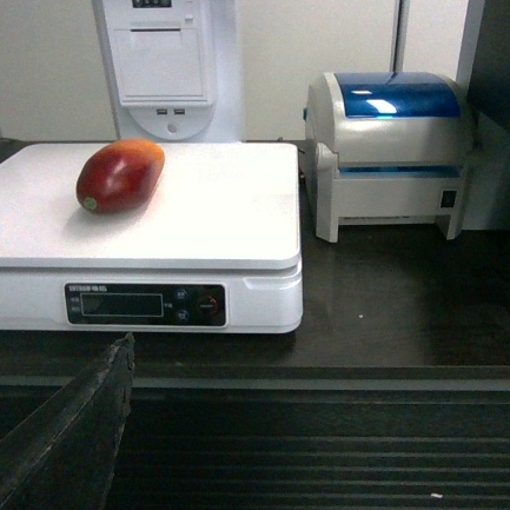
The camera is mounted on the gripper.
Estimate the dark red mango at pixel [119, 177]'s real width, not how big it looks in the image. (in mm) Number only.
70
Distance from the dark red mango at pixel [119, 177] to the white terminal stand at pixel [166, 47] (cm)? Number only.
27
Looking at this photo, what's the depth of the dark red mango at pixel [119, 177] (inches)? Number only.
16
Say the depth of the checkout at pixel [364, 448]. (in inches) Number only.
17
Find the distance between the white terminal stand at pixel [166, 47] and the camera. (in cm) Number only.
60
